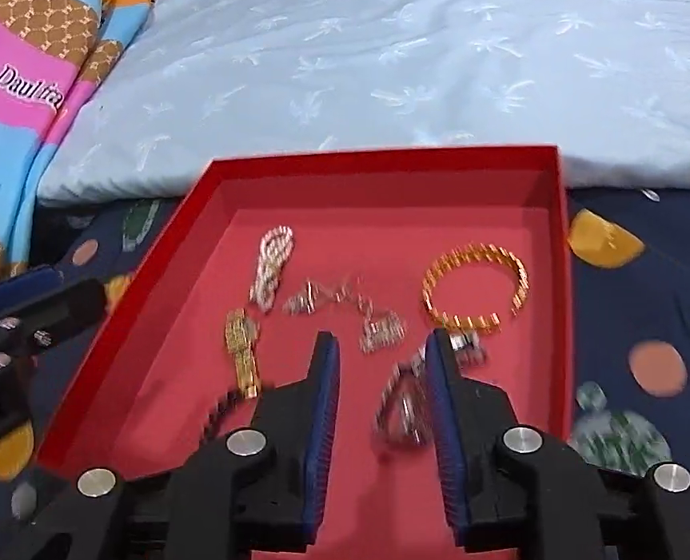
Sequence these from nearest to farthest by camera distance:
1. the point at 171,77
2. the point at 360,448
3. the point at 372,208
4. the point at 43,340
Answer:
the point at 43,340 < the point at 360,448 < the point at 372,208 < the point at 171,77

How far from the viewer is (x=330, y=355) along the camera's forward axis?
0.112 m

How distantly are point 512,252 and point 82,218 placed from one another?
40.8 centimetres

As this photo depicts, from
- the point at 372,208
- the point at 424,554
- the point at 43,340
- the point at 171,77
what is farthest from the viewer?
the point at 171,77

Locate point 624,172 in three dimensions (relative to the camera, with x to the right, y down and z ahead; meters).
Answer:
(0.174, -0.064, 0.268)

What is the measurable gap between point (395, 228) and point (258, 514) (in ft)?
0.855

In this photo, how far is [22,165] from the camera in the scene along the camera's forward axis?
1.454ft

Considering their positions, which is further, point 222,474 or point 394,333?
point 394,333

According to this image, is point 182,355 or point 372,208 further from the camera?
point 372,208

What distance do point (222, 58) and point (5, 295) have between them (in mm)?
420

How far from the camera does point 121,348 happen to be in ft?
0.885

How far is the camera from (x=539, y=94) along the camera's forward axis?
12.72 inches

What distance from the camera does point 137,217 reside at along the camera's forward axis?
407 millimetres

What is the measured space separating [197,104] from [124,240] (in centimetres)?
14.8

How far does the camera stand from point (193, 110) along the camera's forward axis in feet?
1.419

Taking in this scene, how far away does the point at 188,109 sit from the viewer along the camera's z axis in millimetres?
438

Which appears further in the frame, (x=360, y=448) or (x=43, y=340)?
(x=360, y=448)

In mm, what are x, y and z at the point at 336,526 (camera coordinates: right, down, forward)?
(-6, 112, 205)

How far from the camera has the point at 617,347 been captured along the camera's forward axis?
0.725ft

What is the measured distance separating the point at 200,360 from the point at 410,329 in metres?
0.127

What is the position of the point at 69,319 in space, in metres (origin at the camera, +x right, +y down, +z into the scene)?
(-0.094, 0.016, 0.150)

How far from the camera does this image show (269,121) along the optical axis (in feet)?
1.261

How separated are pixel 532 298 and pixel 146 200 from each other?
0.330 m
